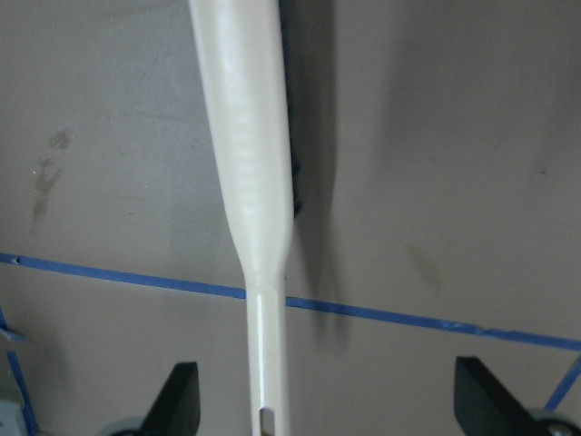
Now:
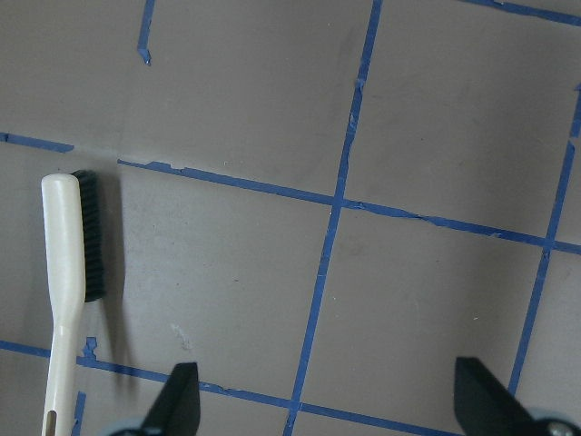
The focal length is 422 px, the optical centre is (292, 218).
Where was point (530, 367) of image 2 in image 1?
out of view
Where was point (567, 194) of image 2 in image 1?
out of view
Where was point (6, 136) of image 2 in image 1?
out of view
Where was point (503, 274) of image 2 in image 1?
out of view
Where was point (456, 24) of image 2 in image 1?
out of view
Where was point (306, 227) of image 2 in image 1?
out of view
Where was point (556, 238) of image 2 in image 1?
out of view
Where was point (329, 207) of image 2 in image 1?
out of view
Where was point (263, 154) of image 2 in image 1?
out of view
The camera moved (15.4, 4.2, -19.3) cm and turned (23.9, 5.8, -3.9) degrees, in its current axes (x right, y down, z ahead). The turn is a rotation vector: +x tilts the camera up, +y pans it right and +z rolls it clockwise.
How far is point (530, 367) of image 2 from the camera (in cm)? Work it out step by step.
Same point in image 1: out of view, so can't triangulate
Depth ~ 47.5 cm
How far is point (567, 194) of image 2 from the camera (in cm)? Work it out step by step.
Same point in image 1: out of view, so can't triangulate
Depth ~ 46.0 cm
